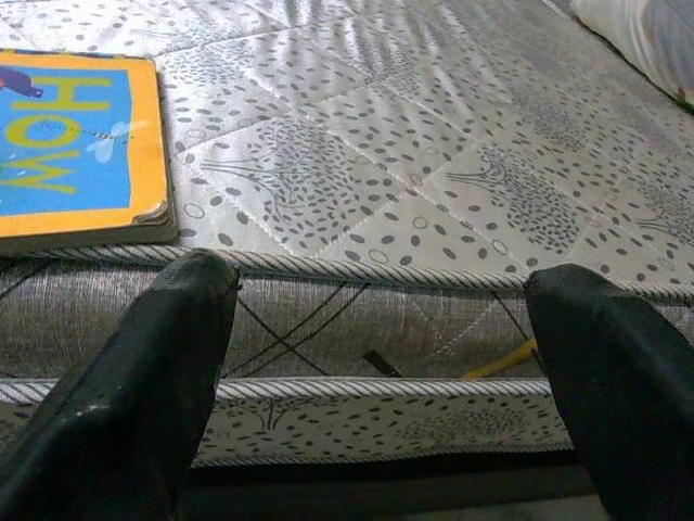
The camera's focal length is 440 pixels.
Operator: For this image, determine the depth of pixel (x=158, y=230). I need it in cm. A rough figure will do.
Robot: 20 centimeters
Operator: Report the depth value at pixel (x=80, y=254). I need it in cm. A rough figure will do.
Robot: 20 centimeters
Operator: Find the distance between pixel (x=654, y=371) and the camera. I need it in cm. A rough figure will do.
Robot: 6 centimeters
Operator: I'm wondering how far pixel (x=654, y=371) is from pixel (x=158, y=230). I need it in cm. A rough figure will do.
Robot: 19 centimeters
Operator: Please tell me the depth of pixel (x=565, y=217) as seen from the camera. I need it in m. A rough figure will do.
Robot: 0.31 meters
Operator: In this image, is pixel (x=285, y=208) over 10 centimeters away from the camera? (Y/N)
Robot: Y
